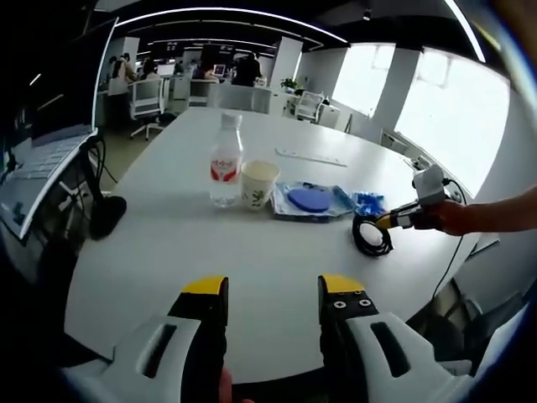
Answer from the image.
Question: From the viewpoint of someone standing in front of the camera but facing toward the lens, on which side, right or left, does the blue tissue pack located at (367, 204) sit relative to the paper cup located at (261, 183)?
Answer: Left.

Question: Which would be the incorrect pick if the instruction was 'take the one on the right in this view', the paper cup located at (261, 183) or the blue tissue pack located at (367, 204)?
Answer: The paper cup.

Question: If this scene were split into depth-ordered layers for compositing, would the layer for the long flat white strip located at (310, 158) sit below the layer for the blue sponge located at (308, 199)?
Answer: Yes.

